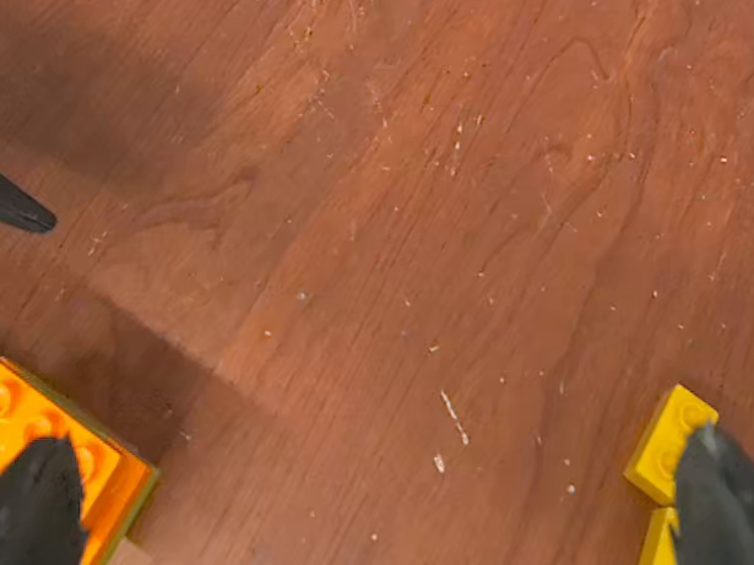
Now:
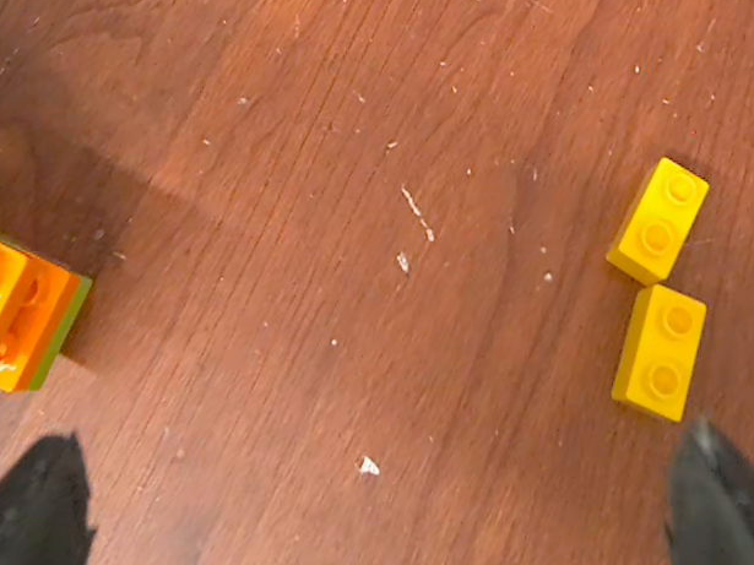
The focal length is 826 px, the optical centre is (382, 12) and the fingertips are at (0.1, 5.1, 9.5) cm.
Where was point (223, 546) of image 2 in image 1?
out of view
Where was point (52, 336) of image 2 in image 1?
[129, 515]
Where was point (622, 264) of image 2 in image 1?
[638, 482]
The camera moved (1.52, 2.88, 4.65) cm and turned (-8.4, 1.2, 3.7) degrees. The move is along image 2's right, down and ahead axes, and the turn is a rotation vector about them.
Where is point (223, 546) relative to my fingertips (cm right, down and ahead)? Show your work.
Same point in image 1: out of view, so can't triangulate
Estimated depth: about 23.6 cm
Right of the camera: about -4.5 cm
Down from the camera: about 14.3 cm
From the fingertips = (right, down, depth) - fingertips = (-4.5, 14.3, 23.6) - (0.1, 5.1, 9.5) = (-4.6, 9.2, 14.1) cm
Between the fingers? no
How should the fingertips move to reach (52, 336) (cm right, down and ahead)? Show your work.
Same point in image 1: (129, 515)
Lens distortion: small
Without the rotation = (129, 515) rotated by (8.4, -1.2, -3.7) degrees = (157, 378)
Shift in x = 157 - 52 = 105 px
Pixels from centre = 157 - 382 = -225 px
Depth = (focal length * move right - pixels from centre * move ahead) / shift = (826 * 1.52 - (-225) * 4.65) / 105 = (1255.52 - (-1046.25)) / 105 = 2301.77 / 105 = 21.9 cm
Right of the camera: about -8.8 cm
Down from the camera: about 8.1 cm
From the fingertips = (right, down, depth) - fingertips = (-8.8, 8.1, 21.9) - (0.1, 5.1, 9.5) = (-8.9, 3.0, 12.4) cm
Between the fingers? no
